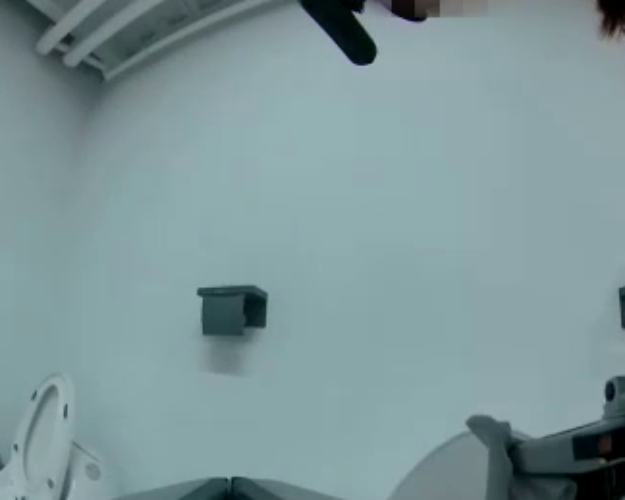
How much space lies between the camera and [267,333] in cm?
84.8

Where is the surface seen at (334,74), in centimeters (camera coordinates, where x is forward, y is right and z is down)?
(124.0, 11.8, -73.4)

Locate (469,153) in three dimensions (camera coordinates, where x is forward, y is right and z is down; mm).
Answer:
(957, 502, -320)

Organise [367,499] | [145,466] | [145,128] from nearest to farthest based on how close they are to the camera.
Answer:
1. [367,499]
2. [145,466]
3. [145,128]

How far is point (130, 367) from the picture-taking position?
0.905 m

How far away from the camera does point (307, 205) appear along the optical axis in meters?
0.995

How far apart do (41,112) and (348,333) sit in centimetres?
203.6

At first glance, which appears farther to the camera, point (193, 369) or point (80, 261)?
point (80, 261)

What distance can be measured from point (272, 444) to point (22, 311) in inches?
53.62

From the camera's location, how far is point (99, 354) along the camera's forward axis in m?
0.967

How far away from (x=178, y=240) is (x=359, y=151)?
72.9 cm

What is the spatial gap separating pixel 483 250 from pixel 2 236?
1938 millimetres

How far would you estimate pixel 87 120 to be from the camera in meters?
1.612

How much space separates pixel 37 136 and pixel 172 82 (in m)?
0.841

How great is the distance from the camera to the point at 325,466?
0.657 m

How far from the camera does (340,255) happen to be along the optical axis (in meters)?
0.899

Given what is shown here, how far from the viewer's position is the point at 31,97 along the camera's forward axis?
1224 mm

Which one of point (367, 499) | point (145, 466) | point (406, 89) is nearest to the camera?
point (367, 499)

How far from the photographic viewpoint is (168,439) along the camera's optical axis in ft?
2.488

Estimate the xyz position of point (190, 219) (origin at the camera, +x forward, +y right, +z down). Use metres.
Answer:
(1.104, -0.468, -0.138)

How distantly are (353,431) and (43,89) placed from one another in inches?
93.31
